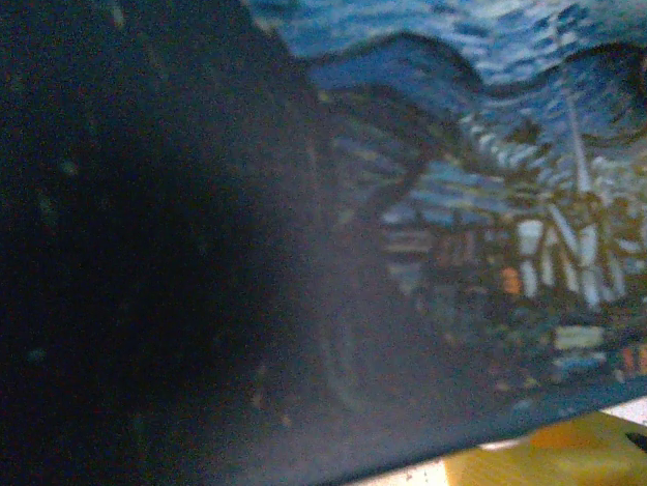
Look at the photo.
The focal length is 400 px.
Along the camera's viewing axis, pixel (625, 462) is 57 mm out.
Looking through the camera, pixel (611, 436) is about 62 mm away.
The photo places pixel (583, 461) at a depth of 57 mm.
